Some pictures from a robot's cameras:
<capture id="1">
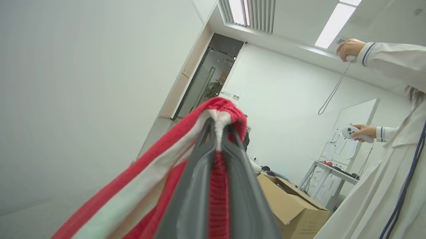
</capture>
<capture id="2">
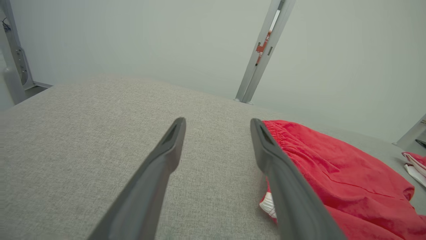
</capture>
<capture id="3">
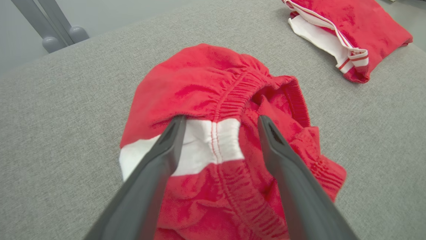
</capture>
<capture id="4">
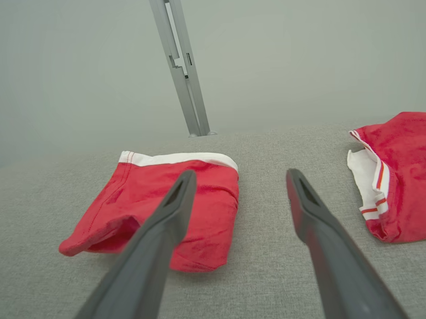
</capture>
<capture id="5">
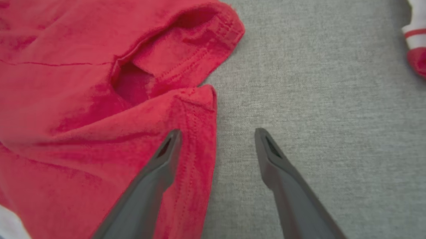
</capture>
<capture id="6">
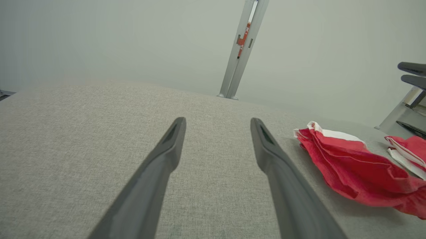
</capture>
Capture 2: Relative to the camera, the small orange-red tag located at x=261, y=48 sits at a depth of 0.66 m.
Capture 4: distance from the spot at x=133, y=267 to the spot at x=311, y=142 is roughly 0.37 m
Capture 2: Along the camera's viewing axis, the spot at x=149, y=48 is 0.67 m out.
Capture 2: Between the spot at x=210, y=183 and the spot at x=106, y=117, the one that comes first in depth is the spot at x=210, y=183.
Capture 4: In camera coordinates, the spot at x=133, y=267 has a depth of 0.06 m.
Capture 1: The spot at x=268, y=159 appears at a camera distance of 3.27 m.
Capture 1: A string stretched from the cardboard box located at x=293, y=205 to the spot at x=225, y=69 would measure 3.22 m.
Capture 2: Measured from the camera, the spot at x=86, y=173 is 0.18 m away.
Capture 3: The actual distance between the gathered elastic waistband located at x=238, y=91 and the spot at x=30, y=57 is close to 0.63 m.
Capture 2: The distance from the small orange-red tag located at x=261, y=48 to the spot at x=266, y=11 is 0.13 m.
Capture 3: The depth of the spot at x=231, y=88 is 0.12 m.
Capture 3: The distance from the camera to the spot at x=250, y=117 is 0.12 m.
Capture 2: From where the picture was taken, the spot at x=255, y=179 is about 0.23 m away.
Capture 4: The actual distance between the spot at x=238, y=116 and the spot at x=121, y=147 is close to 0.40 m.
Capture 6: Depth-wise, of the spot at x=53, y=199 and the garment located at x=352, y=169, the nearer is the spot at x=53, y=199.
